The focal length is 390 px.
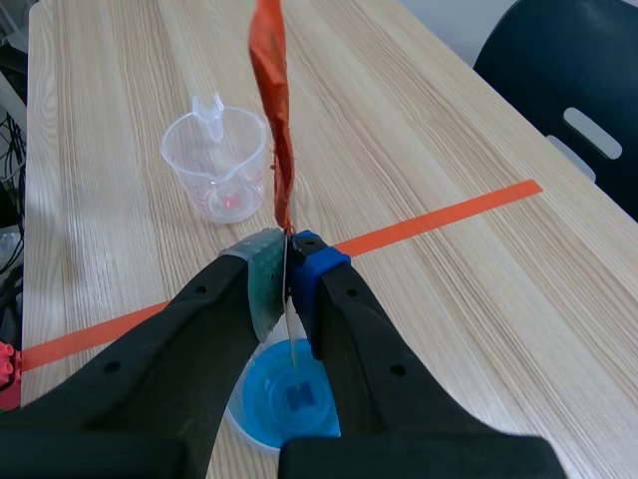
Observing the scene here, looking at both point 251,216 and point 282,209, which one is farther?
point 251,216

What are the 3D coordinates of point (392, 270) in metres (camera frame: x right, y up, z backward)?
(0.064, -0.032, -0.372)

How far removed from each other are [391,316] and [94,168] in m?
0.371

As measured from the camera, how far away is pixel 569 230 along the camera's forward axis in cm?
40.0

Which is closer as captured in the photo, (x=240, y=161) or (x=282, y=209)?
(x=282, y=209)

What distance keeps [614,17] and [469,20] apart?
42.1 cm

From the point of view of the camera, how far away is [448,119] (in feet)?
1.623

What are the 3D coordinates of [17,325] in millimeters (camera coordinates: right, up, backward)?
(-471, -135, -589)

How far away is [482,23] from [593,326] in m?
0.824

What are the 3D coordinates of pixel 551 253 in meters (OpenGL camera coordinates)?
(0.224, -0.016, -0.383)

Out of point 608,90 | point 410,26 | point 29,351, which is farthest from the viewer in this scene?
point 410,26

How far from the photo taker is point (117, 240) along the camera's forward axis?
15.37 inches

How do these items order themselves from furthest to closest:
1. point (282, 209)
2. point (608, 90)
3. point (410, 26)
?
point (410, 26), point (608, 90), point (282, 209)

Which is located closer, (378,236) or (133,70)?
(378,236)

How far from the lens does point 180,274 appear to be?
36.9 cm

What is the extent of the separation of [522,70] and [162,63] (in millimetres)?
573

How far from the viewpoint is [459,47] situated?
94.2cm

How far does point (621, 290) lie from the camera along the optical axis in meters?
0.362

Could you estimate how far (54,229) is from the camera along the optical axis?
15.66 inches

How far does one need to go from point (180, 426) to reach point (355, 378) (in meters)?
0.035

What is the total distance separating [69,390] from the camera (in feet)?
0.195

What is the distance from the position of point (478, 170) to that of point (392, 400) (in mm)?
432

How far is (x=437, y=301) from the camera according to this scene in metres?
0.355
